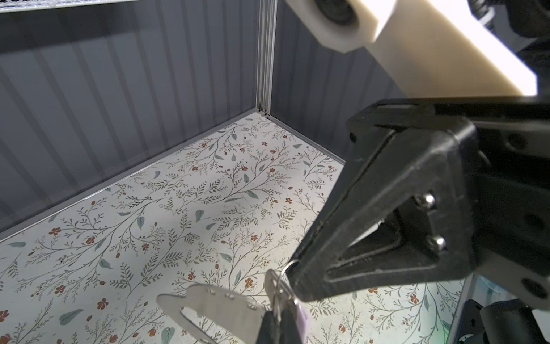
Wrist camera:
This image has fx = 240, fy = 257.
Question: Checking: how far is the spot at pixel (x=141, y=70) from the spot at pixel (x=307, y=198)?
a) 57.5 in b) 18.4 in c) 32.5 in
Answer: b) 18.4 in

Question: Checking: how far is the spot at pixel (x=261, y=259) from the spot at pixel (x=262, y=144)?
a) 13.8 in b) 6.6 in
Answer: a) 13.8 in

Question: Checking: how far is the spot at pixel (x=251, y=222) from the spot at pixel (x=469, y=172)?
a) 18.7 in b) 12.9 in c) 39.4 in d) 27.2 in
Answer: a) 18.7 in

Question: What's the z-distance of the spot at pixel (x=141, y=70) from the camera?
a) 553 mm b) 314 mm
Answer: a) 553 mm

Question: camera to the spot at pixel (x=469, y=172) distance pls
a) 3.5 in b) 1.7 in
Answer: a) 3.5 in

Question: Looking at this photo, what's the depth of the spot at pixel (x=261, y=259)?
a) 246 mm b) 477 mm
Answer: b) 477 mm

